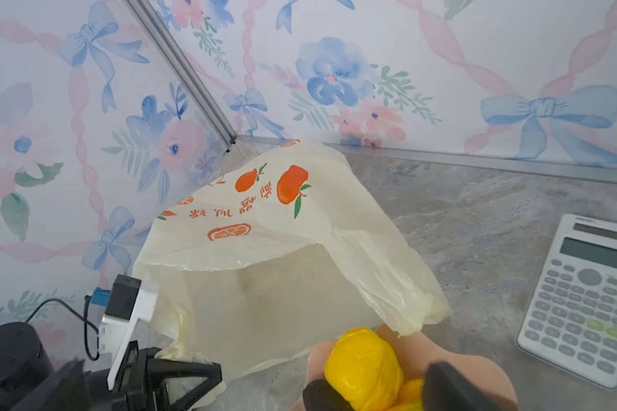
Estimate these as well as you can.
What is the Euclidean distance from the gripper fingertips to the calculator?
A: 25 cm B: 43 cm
B
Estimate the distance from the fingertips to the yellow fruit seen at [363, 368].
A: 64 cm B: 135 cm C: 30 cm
C
